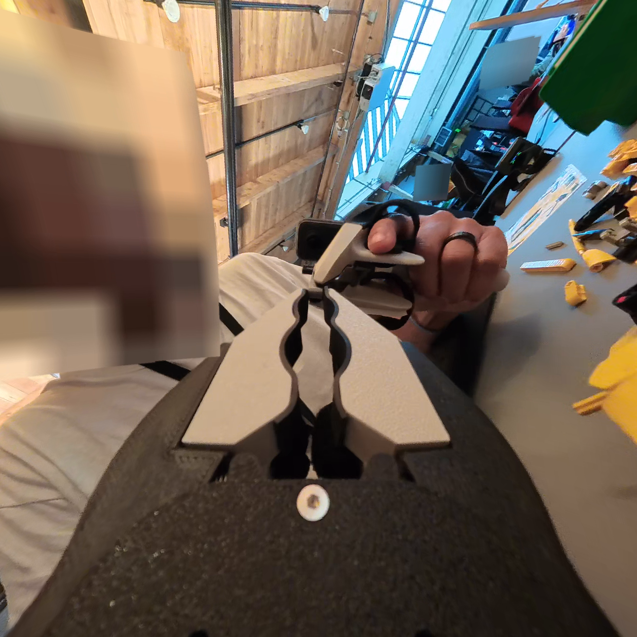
Find the distance between the surface at column 574, row 284 and the camera. I need it in cm. Roughly is fine. Just the number.
=> 20
What's the distance from my viewpoint to the surface at column 325, row 349 in cm? Roughly is fine. Just the number.
=> 38
Which object lies further away from the lens, the surface at column 308, row 361 or the surface at column 90, row 482?
=> surface at column 308, row 361
which of the surface at column 304, row 312 and the surface at column 530, row 290 does the camera see from farther away
=> surface at column 530, row 290
What's the depth of the surface at column 540, row 338 in this frame in cm? Roughly is fine. Just the number.
=> 21
